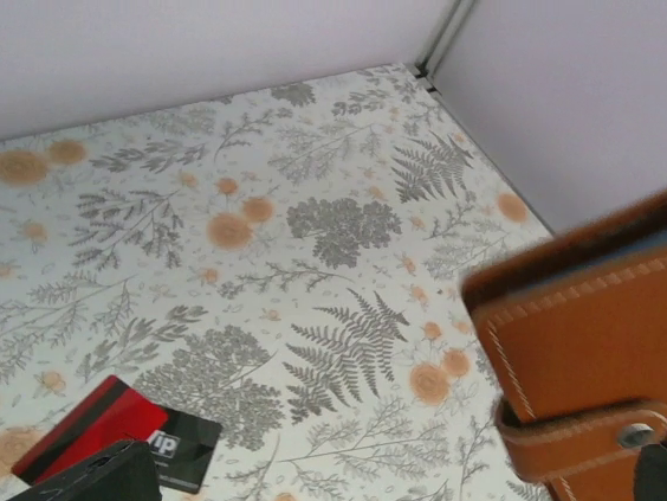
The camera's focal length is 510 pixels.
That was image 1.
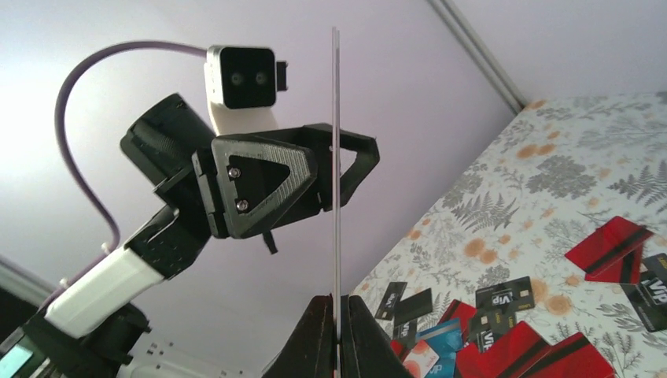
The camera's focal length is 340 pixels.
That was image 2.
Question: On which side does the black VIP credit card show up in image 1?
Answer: left

